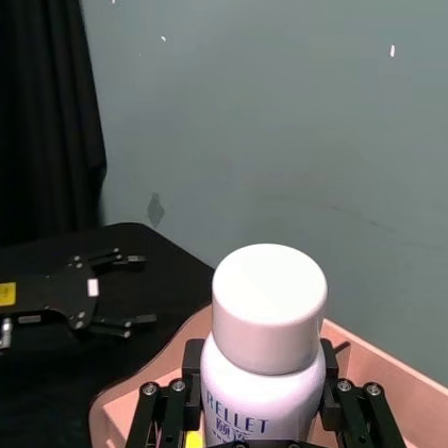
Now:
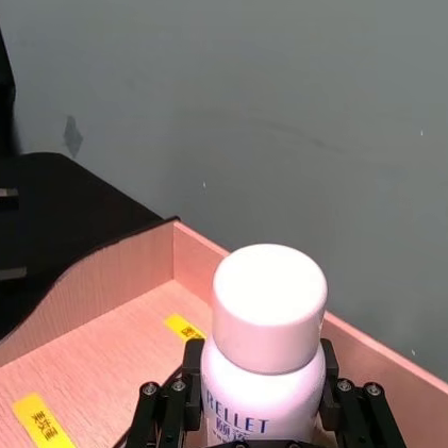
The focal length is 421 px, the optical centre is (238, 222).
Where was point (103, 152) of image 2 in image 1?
[183, 224]
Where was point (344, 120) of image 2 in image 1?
[394, 206]
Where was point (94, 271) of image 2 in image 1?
[208, 318]
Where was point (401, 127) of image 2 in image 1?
[440, 212]
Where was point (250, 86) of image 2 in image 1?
[316, 177]
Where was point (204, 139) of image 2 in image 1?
[275, 217]
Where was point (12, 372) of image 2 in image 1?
hidden
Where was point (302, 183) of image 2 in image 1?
[360, 254]
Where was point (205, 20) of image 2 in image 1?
[280, 126]
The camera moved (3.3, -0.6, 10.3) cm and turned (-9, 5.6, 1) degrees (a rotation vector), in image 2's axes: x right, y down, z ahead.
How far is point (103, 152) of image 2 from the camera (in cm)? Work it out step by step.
Match in image 1: (183, 224)
Lens distortion: small
Without the rotation = (183, 224) rotated by (9, -5.6, -1) degrees = (139, 158)
Shift in x = 139 - 103 = 36 px
Pixels from centre = 139 - 238 = -99 px
Depth = (focal length × move right - pixels from centre × move ahead) / shift = (421 × 3.3 - (-99) × 10.3) / 36 = (1389.3 - (-1019.7)) / 36 = 2409 / 36 = 66.9 cm
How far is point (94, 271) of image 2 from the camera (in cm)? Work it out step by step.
Match in image 1: (208, 318)
Lens distortion: small
Without the rotation = (208, 318) rotated by (9, -5.6, -1) degrees = (168, 252)
Shift in x = 168 - 94 = 74 px
Pixels from centre = 168 - 238 = -70 px
Depth = (focal length × move right - pixels from centre × move ahead) / shift = (421 × 3.3 - (-70) × 10.3) / 74 = (1389.3 - (-721)) / 74 = 2110.3 / 74 = 28.5 cm
